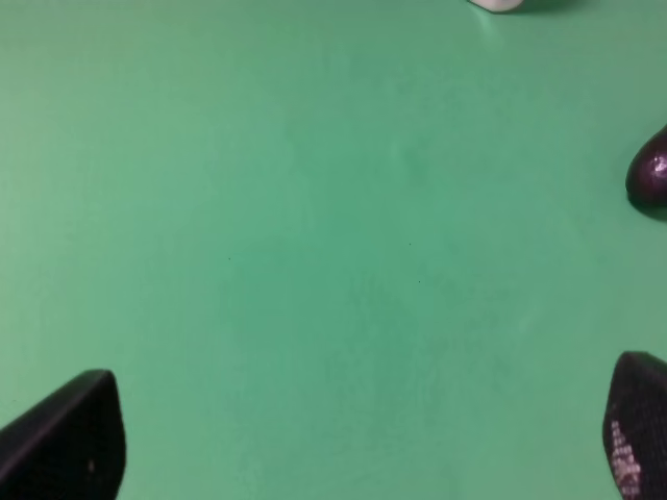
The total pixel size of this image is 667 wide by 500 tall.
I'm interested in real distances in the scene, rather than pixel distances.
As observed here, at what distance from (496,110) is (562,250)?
0.110m

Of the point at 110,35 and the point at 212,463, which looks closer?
the point at 212,463

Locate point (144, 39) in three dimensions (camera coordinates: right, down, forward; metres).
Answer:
(-0.135, -0.149, 0.460)

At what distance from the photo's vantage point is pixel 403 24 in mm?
473

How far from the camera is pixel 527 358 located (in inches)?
14.18

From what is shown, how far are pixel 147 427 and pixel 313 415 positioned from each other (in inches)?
3.46

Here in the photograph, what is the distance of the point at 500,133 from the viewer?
0.430 m

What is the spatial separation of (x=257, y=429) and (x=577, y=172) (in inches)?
10.23

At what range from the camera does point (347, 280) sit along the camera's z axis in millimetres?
379

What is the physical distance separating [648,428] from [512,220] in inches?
12.46

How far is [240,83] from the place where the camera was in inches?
17.49

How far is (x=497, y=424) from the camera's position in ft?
1.126

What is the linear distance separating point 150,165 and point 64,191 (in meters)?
0.055

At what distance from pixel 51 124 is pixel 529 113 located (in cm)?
32.2

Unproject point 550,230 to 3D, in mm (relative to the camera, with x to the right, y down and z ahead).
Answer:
(136, -10, 398)

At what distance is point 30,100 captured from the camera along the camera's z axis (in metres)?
0.433

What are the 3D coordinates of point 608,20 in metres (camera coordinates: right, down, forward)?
(0.206, -0.169, 0.479)

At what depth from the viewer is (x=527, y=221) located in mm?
400

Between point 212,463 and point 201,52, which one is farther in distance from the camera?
point 201,52

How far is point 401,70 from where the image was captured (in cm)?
45.3

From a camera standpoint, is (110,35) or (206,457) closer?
(206,457)
